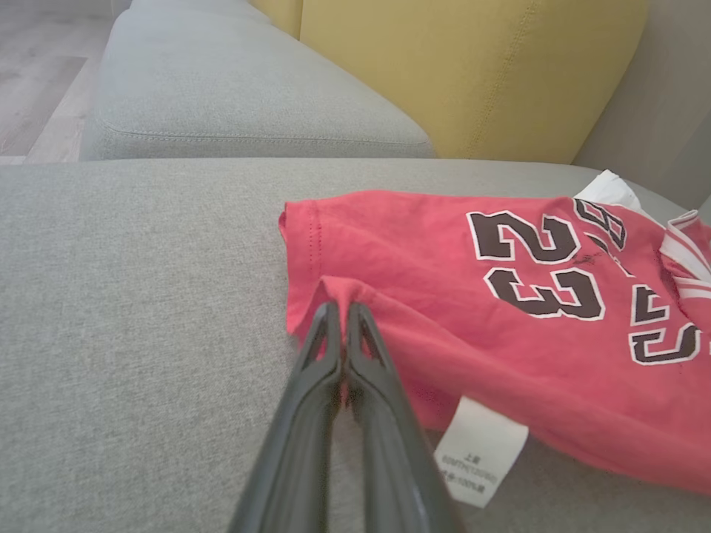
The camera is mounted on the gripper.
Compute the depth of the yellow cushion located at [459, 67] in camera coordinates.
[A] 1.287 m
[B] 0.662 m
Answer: B
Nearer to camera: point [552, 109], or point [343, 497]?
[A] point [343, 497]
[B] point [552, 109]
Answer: A
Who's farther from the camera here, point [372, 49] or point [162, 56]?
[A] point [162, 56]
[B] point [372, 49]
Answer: B
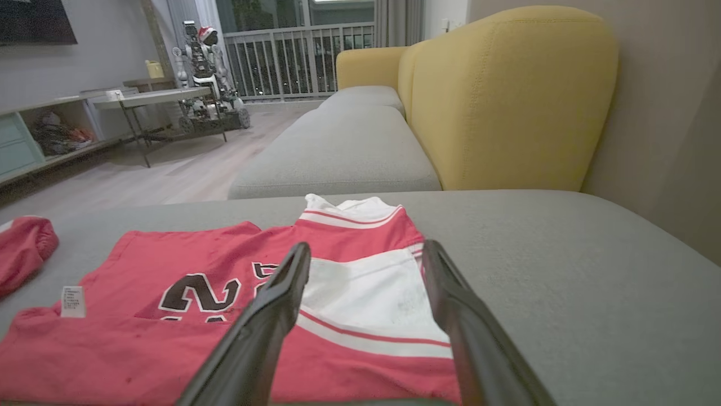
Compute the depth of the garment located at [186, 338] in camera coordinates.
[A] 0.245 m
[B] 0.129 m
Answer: A
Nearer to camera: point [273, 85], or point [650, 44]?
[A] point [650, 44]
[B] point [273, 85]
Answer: A
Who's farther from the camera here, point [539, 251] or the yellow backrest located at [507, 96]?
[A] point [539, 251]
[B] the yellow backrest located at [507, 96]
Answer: B
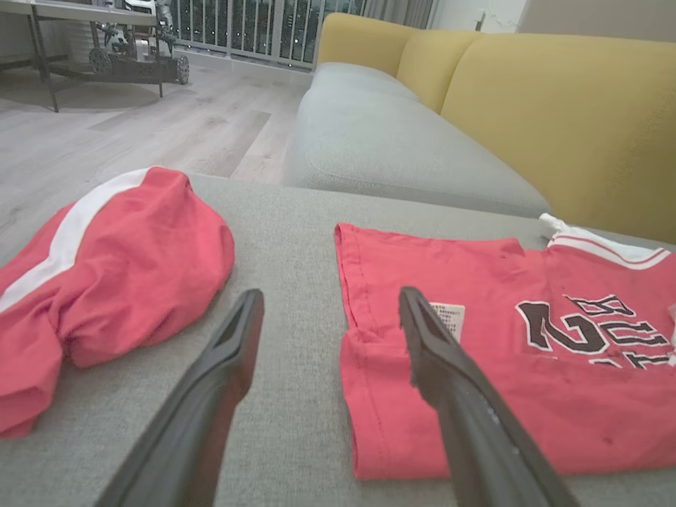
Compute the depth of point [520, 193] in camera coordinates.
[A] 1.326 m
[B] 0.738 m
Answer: B
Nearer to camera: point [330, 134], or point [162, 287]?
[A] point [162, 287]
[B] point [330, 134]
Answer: A
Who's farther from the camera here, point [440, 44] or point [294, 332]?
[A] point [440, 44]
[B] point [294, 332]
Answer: A
